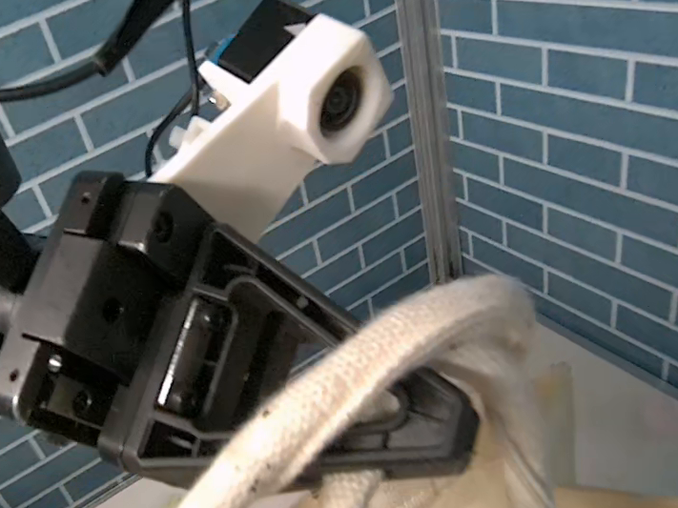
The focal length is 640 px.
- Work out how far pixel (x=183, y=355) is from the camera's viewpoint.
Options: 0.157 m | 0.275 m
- 0.157 m
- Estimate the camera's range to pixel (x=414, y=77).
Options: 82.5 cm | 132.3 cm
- 82.5 cm
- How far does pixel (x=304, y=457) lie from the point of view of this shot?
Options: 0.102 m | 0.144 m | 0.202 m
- 0.144 m
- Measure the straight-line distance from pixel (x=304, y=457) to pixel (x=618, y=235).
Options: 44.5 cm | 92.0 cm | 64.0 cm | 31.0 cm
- 64.0 cm
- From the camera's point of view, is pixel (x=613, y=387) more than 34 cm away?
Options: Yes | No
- Yes
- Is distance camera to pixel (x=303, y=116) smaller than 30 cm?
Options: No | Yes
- Yes
